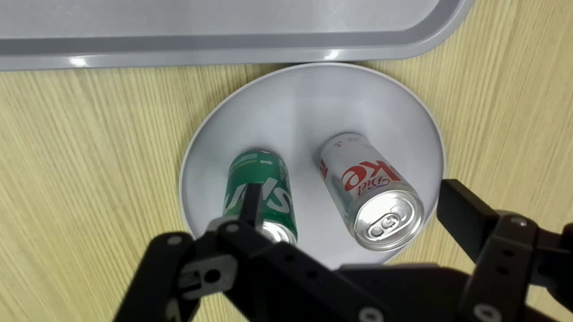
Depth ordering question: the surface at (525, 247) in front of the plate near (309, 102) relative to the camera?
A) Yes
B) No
A) Yes
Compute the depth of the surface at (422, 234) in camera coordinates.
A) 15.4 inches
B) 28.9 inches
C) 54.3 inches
A) 15.4 inches
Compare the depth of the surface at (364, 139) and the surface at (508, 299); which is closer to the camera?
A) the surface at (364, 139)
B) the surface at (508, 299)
B) the surface at (508, 299)
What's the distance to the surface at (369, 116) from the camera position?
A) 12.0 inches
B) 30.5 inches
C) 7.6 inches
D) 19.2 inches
A) 12.0 inches
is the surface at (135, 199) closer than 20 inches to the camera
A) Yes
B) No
A) Yes
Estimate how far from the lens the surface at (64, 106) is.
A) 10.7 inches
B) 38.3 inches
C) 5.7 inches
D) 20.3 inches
A) 10.7 inches
